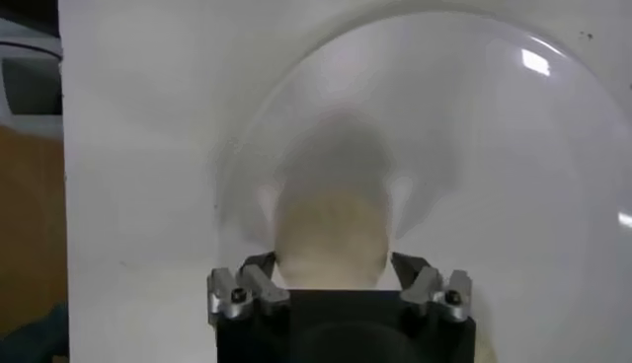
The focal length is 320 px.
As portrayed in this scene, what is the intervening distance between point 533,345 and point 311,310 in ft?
0.709

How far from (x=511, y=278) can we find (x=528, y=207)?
0.057m

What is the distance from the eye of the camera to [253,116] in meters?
0.236

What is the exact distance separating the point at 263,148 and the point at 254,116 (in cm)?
2.5

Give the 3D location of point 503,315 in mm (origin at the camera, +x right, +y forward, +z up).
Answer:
(145, 253, -104)

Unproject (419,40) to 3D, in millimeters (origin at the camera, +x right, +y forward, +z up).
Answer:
(71, 228, 101)

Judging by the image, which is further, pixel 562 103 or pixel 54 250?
pixel 54 250

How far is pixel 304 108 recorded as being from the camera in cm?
23.0

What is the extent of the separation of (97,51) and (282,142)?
0.152 metres

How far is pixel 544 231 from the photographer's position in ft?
0.820

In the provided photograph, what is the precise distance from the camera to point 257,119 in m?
0.229

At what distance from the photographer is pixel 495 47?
0.748 ft

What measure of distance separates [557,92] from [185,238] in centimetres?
29.4

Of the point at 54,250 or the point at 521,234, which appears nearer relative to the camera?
the point at 521,234

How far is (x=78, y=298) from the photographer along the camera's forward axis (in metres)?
0.241

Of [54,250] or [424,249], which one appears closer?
[424,249]

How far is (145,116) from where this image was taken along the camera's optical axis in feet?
0.779

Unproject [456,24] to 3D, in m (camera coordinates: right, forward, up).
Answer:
(0.097, 0.228, 0.113)

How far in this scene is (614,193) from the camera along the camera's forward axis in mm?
248

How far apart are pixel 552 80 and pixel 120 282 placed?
1.150 feet

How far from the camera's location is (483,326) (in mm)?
253
